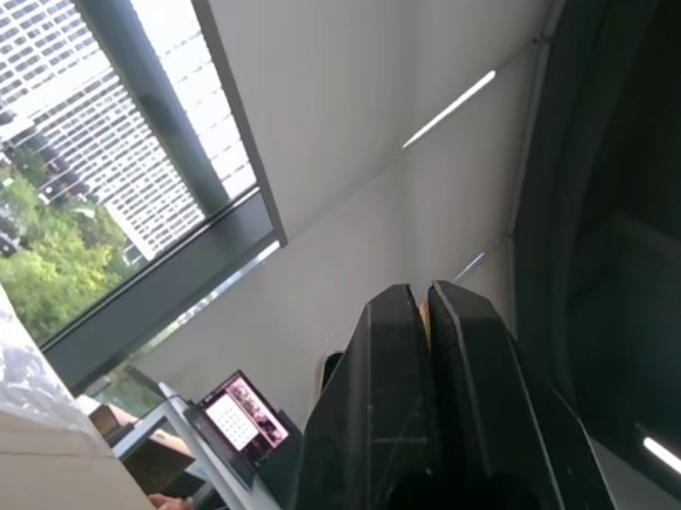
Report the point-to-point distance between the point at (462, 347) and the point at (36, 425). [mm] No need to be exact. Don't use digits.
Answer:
Four hundred seventy-four millimetres.
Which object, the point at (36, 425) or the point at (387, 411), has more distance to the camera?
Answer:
The point at (36, 425).
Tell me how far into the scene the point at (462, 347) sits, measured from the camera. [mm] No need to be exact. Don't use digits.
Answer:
Seventy-one millimetres.
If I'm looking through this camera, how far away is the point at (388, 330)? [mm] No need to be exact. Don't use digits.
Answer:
Seventy-six millimetres.
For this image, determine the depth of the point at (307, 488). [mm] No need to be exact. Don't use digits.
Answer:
Sixty-one millimetres.
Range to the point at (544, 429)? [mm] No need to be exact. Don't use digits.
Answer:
Sixty-two millimetres.
